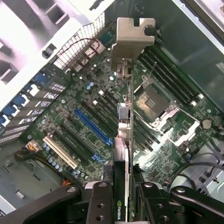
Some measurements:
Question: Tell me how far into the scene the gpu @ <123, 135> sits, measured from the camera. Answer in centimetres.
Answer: 15.4 cm

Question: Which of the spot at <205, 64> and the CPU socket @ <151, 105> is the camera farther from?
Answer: The CPU socket @ <151, 105>

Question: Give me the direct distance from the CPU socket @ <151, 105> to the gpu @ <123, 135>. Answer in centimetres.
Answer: 23.2 cm

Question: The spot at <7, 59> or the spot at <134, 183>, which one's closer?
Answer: The spot at <134, 183>

